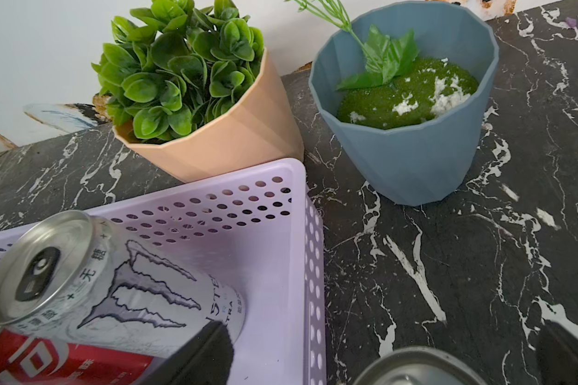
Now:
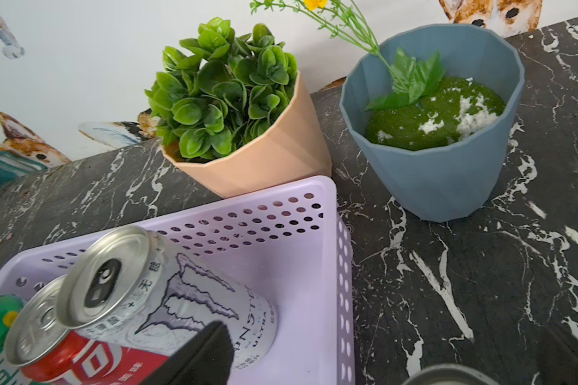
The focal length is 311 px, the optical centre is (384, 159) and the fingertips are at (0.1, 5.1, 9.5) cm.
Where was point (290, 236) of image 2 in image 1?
[258, 222]
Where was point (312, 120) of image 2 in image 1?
[282, 102]
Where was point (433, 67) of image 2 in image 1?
[407, 46]
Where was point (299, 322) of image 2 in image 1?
[268, 311]
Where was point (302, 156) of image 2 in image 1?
[270, 138]
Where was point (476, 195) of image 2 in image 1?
[449, 177]
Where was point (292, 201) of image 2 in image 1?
[259, 185]
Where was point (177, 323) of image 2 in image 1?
[128, 315]
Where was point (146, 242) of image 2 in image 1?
[90, 227]
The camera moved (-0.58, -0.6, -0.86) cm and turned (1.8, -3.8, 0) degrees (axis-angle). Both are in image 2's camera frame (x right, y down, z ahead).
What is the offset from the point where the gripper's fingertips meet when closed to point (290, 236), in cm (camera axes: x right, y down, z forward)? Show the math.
Same point in image 1: (258, 222)
Lens distortion: small
Without the rotation = (258, 222) rotated by (-1.8, 3.8, 0) degrees = (281, 231)
Shift in x = 281 − 290 = -9 px, too small to triangulate
Estimated depth ≈ 31.8 cm
Right of the camera ≈ -9.6 cm
Down from the camera ≈ 7.3 cm
From the fingertips = (right, down, depth) − fingertips = (-9.6, 7.3, 31.8) − (0.1, 5.1, 9.5) = (-9.7, 2.2, 22.3) cm
Between the fingers? no
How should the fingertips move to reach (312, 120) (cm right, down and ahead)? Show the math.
Same point in image 1: (282, 102)
Lens distortion: small
Without the rotation = (282, 102) rotated by (-1.8, 3.8, 0) degrees = (305, 113)
Shift in x = 305 − 312 = -7 px, too small to triangulate
Estimated depth ≈ 30.5 cm
Right of the camera ≈ -7.0 cm
Down from the camera ≈ -3.5 cm
From the fingertips = (right, down, depth) − fingertips = (-7.0, -3.5, 30.5) − (0.1, 5.1, 9.5) = (-7.1, -8.6, 21.0) cm
Between the fingers? no
